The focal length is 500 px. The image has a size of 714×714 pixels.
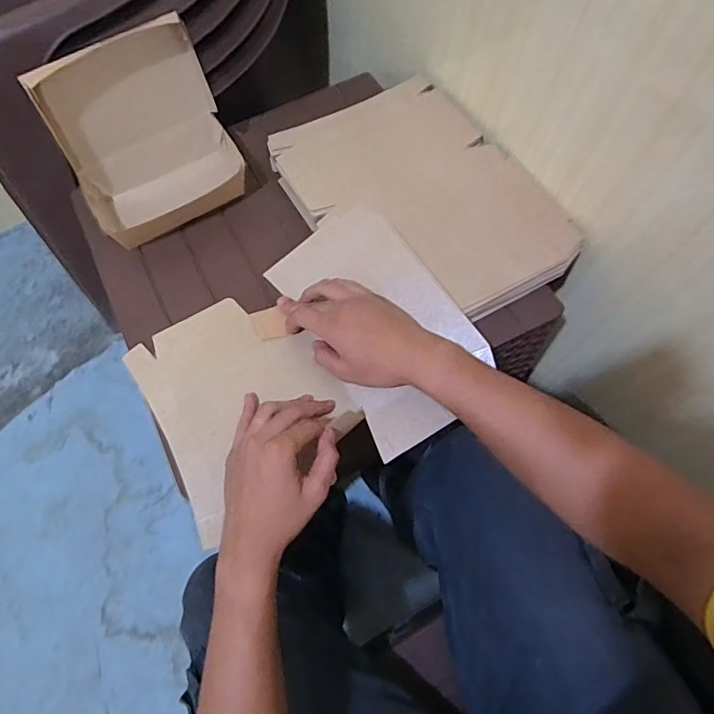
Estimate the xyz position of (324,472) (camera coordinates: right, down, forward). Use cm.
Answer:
(-3.2, 10.0, 42.5)

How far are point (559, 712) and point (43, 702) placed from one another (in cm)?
91.3

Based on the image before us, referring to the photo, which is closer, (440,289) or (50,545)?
(440,289)

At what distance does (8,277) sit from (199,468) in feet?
3.752

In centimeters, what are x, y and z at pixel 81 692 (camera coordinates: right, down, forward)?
(-51.8, 62.5, 87.2)

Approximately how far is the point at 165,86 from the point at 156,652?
0.979 m

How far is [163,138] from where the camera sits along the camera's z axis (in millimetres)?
597

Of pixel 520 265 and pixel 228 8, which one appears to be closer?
pixel 520 265

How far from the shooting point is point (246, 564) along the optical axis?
0.382m

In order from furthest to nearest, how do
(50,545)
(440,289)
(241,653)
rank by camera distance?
(50,545), (440,289), (241,653)

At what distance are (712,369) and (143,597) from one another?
1.004 meters

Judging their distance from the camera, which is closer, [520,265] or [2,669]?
[520,265]

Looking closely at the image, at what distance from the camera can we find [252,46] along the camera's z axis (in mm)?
725

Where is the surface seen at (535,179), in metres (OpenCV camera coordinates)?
(0.203, -0.208, 0.605)

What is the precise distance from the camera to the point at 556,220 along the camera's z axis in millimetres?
577

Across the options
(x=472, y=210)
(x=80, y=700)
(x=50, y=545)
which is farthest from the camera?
(x=50, y=545)

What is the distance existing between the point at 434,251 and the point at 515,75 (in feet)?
0.669

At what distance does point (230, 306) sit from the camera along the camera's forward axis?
551 mm

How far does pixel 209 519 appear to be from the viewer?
445 mm

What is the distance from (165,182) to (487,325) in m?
0.445

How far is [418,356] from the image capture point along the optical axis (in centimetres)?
44.8

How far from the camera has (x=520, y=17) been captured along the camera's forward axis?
516 millimetres

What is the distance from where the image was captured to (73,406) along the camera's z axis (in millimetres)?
1094
